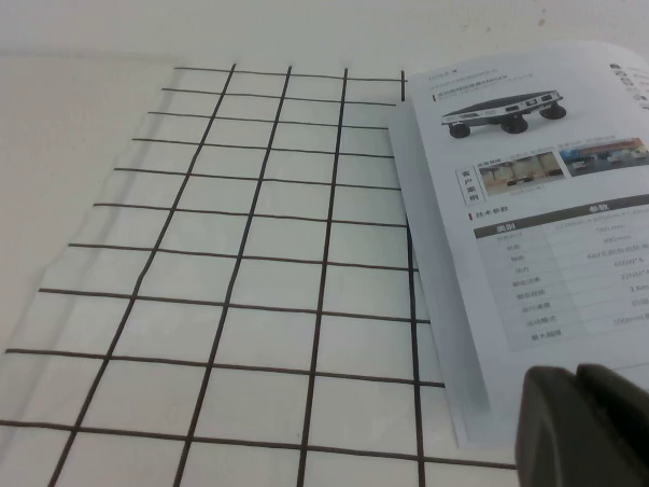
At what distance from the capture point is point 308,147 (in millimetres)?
434

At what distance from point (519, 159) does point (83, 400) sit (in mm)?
256

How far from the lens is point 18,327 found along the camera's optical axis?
1.008 feet

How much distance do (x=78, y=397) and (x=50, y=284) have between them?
0.074 meters

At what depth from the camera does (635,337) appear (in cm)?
27.2

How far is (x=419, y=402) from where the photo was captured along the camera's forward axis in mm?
285

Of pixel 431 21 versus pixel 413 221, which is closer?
pixel 413 221

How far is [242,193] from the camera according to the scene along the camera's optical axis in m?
0.393

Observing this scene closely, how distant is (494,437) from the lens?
27.2 centimetres

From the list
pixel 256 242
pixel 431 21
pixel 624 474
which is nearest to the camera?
pixel 624 474

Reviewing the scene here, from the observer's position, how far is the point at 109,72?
50.0 centimetres

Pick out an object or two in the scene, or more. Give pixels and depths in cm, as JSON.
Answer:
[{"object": "gridded cloth", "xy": [244, 304], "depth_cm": 32.4}]

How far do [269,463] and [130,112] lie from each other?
0.291m

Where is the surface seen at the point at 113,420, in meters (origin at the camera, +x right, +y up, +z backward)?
(-0.088, -0.074, -0.272)

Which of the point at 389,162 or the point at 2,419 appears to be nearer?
the point at 2,419

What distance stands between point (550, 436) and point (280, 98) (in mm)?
415

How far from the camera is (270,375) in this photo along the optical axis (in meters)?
0.292

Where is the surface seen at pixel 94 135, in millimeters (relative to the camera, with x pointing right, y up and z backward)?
(-153, 72, -433)
